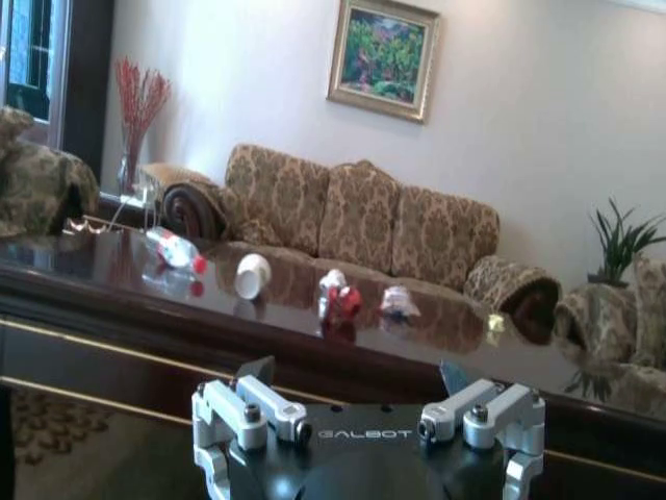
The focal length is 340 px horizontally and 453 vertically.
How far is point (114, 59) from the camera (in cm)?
288.0
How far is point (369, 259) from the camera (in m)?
2.558
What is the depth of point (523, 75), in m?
2.828
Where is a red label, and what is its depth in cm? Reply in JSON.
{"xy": [174, 250], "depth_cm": 93.8}
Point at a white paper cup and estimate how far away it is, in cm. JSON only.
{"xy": [251, 275], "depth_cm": 83.1}
